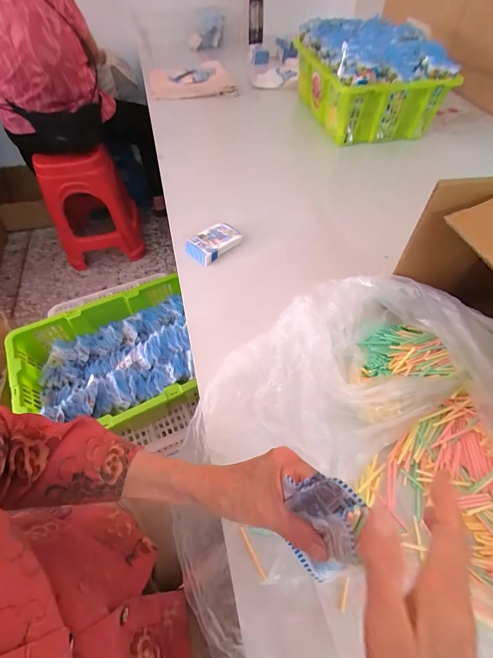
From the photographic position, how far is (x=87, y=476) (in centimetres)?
30.6

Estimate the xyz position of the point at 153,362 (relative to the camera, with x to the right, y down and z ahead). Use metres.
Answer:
(-0.214, 0.077, 0.728)

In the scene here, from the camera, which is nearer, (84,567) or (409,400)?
(84,567)

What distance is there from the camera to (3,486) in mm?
286

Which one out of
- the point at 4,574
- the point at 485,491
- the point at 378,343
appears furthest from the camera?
the point at 378,343

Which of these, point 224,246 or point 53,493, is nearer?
point 53,493

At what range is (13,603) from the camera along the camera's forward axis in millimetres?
218

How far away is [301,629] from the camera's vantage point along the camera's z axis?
323 mm

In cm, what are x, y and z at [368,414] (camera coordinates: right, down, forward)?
(15.9, 11.1, 41.3)

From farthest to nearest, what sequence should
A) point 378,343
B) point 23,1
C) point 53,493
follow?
point 23,1 > point 378,343 > point 53,493

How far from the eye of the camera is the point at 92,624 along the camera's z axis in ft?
0.910

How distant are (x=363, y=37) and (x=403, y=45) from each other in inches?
4.24

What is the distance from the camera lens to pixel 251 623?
32.5 cm

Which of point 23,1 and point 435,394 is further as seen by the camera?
point 23,1

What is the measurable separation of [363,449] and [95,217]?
1661mm

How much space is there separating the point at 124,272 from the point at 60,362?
769 millimetres

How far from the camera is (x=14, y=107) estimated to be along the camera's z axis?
99.6 centimetres

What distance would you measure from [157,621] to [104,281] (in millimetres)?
1342

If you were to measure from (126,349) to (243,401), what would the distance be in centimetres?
50.0

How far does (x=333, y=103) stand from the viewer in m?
0.890

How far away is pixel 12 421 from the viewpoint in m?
0.308

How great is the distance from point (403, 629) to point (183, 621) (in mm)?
373

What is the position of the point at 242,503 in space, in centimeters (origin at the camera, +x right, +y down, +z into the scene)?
(-0.4, 15.2, 27.5)
